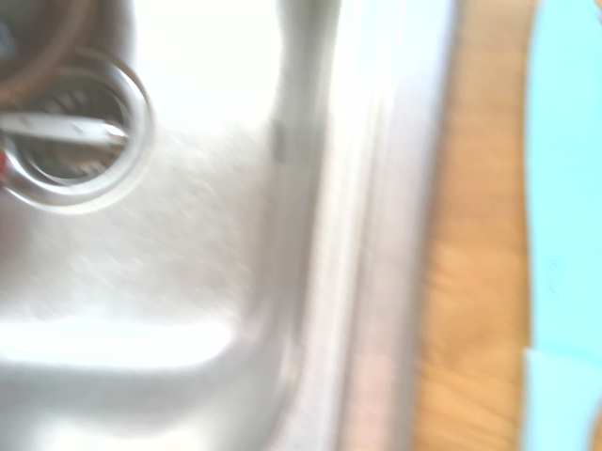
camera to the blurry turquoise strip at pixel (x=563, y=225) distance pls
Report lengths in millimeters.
211 millimeters
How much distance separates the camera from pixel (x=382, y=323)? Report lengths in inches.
8.0 inches
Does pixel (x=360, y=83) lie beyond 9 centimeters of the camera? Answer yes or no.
Yes
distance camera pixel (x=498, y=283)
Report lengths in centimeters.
21.2 centimeters
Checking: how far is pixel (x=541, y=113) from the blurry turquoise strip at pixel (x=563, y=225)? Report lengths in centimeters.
4.2 centimeters
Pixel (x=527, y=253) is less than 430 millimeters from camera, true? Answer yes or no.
Yes
